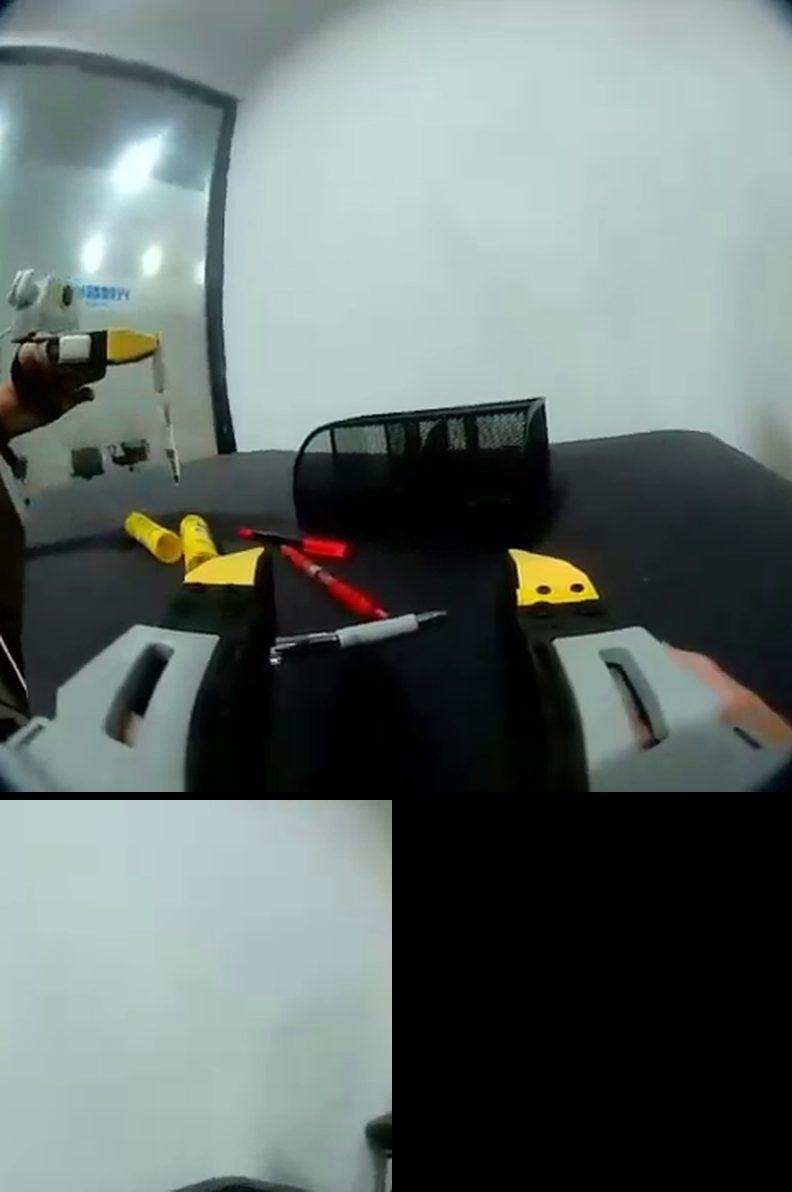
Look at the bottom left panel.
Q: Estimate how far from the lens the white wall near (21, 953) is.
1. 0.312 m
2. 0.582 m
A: 2
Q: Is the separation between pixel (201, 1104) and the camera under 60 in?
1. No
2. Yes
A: 2
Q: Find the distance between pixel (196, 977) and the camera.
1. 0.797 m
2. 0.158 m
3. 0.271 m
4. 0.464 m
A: 1
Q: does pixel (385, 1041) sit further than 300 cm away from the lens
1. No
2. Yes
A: 1
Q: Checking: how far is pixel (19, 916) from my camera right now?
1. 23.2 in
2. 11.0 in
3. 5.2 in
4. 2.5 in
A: 1
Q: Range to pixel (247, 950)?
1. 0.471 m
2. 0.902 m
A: 2
